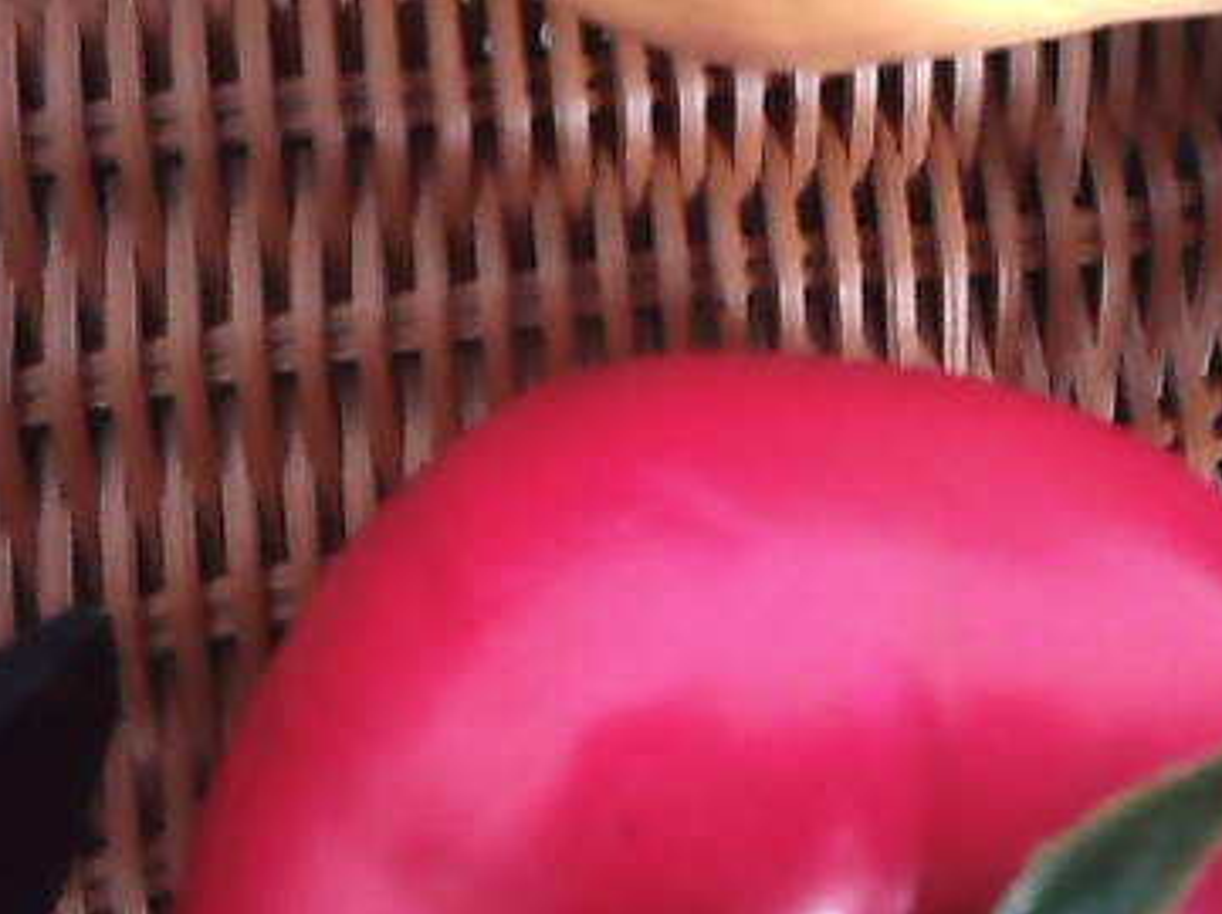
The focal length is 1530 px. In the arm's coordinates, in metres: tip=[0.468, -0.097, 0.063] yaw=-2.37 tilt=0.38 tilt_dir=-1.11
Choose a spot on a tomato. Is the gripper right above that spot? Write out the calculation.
Tomato: pixel (800, 746)
Spot straight below the gripper: (700, 638)
Error right in the image ≈ -0.001 m
Error up in the image ≈ 0.006 m (measured parallel to the ground, though from here the point appears below the landing spot)
Image right, in the arm's axes = (cos(yaw), sin(yaw)) = (cos(-2.37), sin(-2.37)) = (-0.717, -0.697)
Image up, in the arm's axes = (-sin(yaw), cos(yaw)) = (0.697, -0.717)
Move = error right * image right + error up * image up = -0.001 * (-0.717, -0.697) + 0.006 * (0.697, -0.717) = (0.005, -0.004) m
Target = tip + move = (0.468, -0.097) + (0.005, -0.004) = (0.473, -0.101) m
Length of the move = sqrt(0.005^2 + (-0.004)^2) = 0.006 m
Lined up (within 0.02 m)? 0.006 < 0.02, so yes
